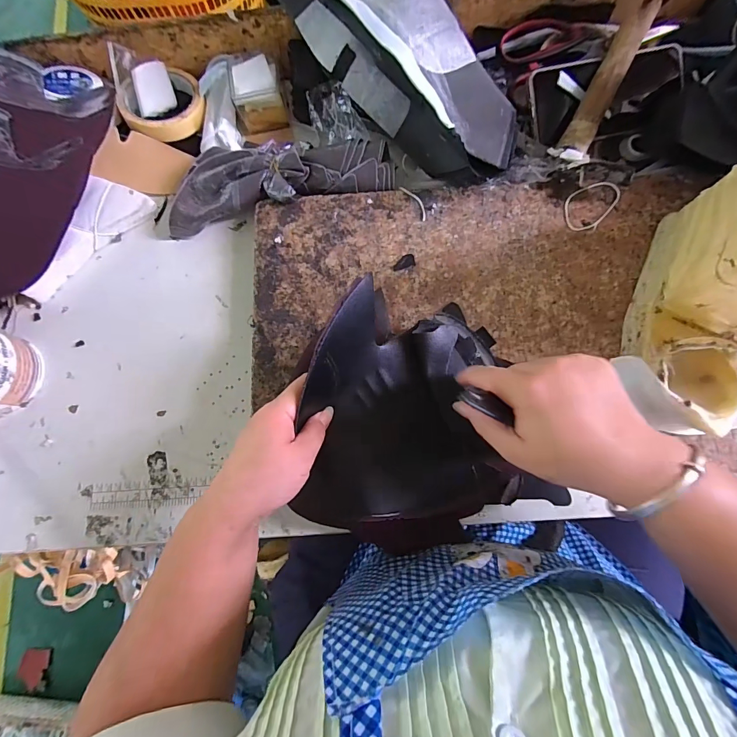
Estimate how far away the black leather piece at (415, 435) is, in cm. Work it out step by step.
Opposite edges: (288, 503), (569, 501)
Real size ~ 23.3 cm
Size in pixels = sqrt((569 - 288)**2 + (503 - 501)**2) = 281 px
Focal length ~ 380 px
Distance from the camera = focal length * real size / size in pixels = 380 * 23.3 / 281 = 31.5 cm
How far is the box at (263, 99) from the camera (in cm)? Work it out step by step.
Opposite edges: (248, 58), (268, 131)
Real size ~ 8.8 cm
Size in pixels = sqrt((268 - 248)**2 + (131 - 58)**2) = 76 px
Distance from the camera = focal length * real size / size in pixels = 380 * 8.8 / 76 = 44.0 cm
